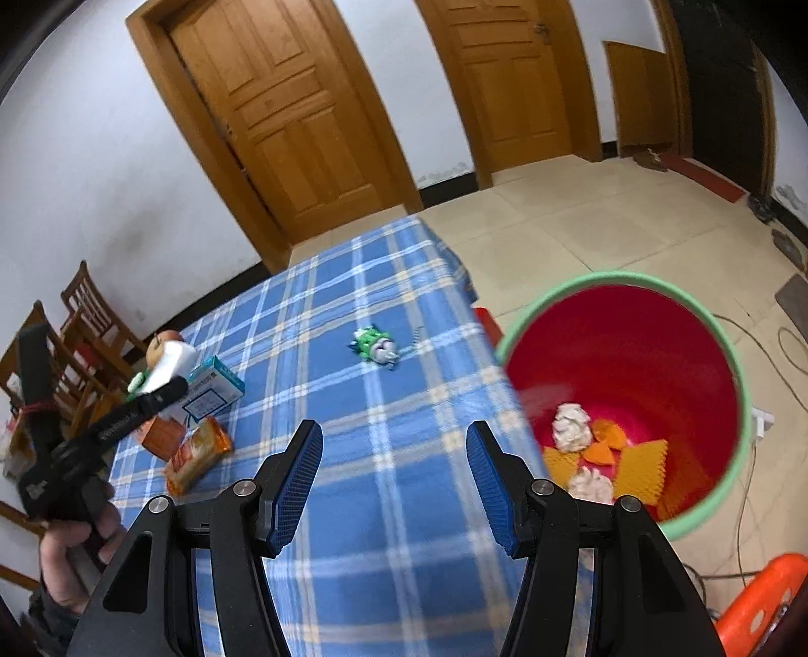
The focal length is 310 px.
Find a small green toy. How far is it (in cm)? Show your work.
Pixel: (374, 345)
Edges: (367, 360), (385, 332)
Size in the image = √((385 − 367)² + (360 − 332)²) = 33 px
Physical size ≈ 2.6 cm
Depth = focal length × physical size / size in the image = 310 × 2.6 / 33 = 24.4 cm
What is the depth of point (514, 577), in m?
0.121
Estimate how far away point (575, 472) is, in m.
0.346
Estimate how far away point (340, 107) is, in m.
1.331
